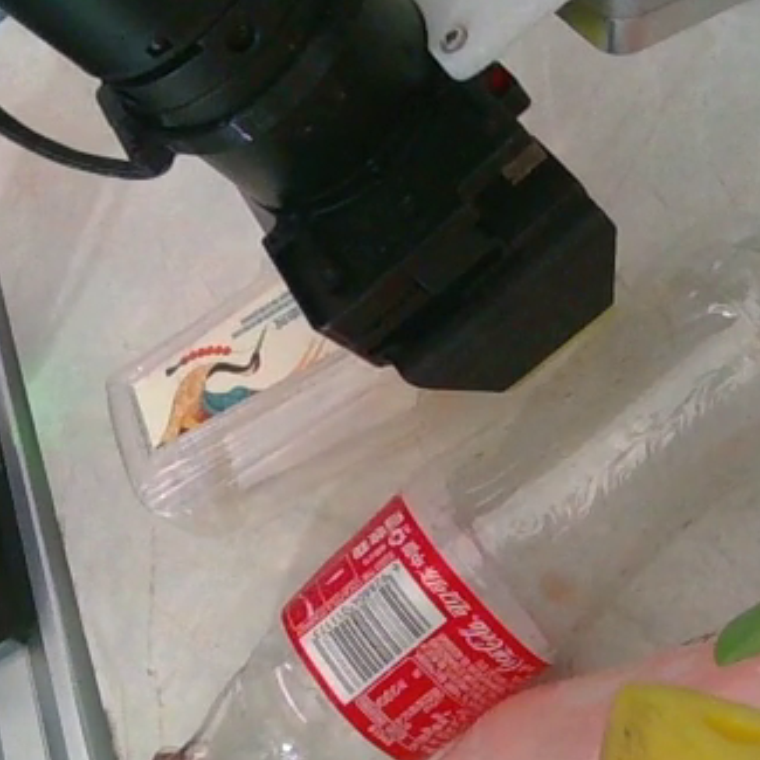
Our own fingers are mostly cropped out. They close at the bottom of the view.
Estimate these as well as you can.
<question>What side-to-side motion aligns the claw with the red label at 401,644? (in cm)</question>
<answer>3.3 cm to the right</answer>
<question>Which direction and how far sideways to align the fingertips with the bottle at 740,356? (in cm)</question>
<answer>11.4 cm to the right</answer>
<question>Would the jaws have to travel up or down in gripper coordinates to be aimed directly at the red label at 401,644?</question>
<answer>Down</answer>
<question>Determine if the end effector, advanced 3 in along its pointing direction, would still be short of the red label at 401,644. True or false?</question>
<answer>True</answer>
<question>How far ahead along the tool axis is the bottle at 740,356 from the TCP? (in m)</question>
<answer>0.133 m</answer>
